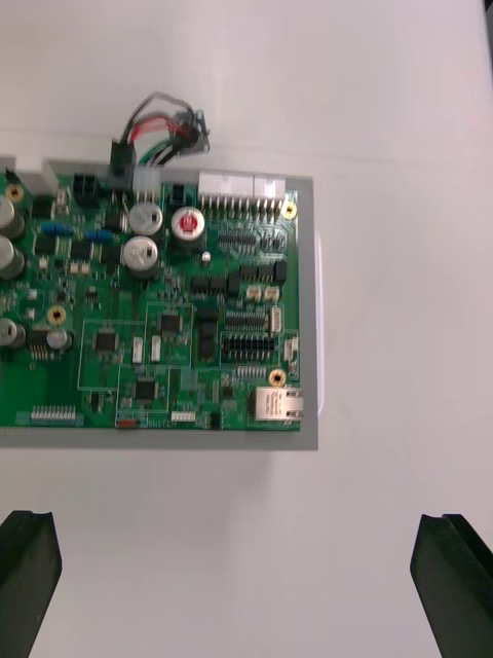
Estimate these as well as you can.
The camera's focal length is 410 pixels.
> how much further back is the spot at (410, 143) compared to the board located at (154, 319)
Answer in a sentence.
The spot at (410, 143) is 22.9 centimetres farther back.
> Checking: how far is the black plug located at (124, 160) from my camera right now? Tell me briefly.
22.2 centimetres or so.
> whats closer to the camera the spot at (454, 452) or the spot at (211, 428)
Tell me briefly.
The spot at (211, 428), by the look of it.
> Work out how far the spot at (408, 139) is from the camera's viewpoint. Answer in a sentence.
I'd estimate 45.1 centimetres.
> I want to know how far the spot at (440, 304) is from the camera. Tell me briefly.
41.0 centimetres or so.
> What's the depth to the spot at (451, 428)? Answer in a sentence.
It's 38.2 centimetres away.
